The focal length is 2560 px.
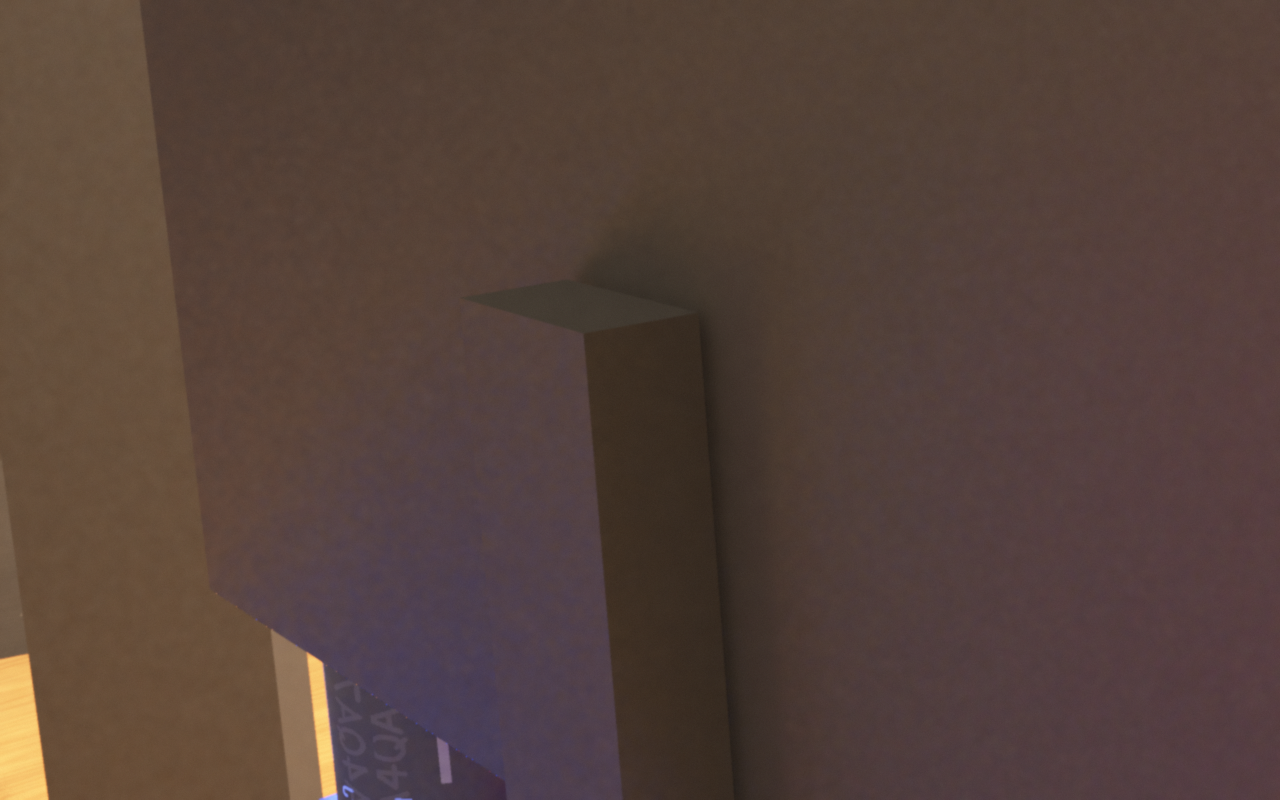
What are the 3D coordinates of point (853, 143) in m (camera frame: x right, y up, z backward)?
(0.036, 0.044, -0.435)

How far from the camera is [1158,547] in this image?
382 millimetres

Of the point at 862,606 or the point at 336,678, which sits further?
the point at 336,678

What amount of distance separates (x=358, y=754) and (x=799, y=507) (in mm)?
453

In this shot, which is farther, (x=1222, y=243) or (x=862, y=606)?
(x=862, y=606)

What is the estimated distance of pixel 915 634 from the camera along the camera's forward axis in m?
0.445

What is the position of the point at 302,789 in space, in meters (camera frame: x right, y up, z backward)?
(-0.270, -0.311, -2.043)

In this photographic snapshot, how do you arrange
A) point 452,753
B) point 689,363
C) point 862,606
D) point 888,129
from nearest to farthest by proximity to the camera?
point 888,129, point 862,606, point 689,363, point 452,753

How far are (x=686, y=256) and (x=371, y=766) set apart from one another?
0.440m

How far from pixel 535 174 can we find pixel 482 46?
0.110 feet

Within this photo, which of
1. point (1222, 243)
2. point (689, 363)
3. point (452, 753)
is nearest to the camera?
point (1222, 243)

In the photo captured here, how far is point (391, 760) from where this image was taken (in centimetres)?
88.7

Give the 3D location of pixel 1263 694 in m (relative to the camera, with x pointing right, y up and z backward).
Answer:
(0.089, -0.042, -0.367)

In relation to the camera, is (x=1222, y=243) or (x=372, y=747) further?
(x=372, y=747)

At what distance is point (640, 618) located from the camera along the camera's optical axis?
1.623 feet

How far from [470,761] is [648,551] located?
41.0 cm

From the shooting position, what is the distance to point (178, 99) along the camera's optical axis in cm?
74.4

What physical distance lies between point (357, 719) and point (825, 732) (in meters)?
0.436

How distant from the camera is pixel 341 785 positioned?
2.984 feet

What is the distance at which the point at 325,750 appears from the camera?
9.406 ft

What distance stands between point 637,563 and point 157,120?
32.8cm

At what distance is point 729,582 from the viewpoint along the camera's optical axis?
501mm

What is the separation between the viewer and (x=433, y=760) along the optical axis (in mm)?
885
